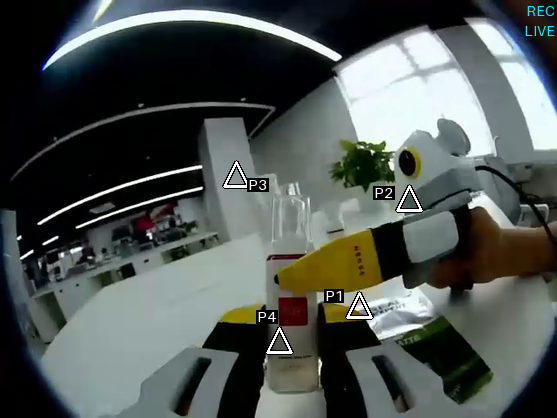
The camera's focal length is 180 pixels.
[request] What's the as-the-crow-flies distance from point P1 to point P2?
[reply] Approximately 5.2 inches.
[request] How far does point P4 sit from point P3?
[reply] 113.1 inches or so.
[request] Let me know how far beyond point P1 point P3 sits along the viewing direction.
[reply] 100.5 inches more distance.
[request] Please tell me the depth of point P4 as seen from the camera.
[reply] Estimated at 3.2 inches.
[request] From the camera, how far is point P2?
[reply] Its depth is about 5.4 inches.
